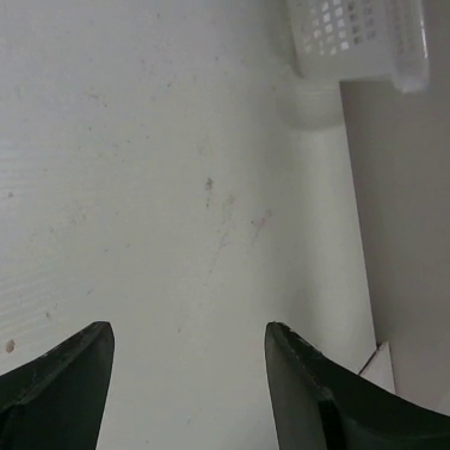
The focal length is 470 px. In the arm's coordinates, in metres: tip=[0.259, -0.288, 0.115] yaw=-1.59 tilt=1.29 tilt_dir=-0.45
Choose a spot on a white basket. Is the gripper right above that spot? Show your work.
White basket: at (355, 32)
Where the gripper would land: (1, 342)
Gap right in the picture ≈ 0.296 m
Gap up in the picture ≈ 0.311 m
Picture right, in the arm's axes = (cos(yaw), sin(yaw)) = (cos(-1.59), sin(-1.59)) = (-0.019, -1.000)
Picture up, in the arm's axes = (-sin(yaw), cos(yaw)) = (1.000, -0.019)
Move = gap right * picture right + gap up * picture up = 0.296 * (-0.019, -1.000) + 0.311 * (1.000, -0.019) = (0.305, -0.302) m
Target = tip + move = (0.259, -0.288) + (0.305, -0.302) = (0.564, -0.590) m
Distance to move = sqrt(0.305^2 + (-0.302)^2) = 0.429 m
Lined up (within 0.02 m)? 0.429 >= 0.02, so no
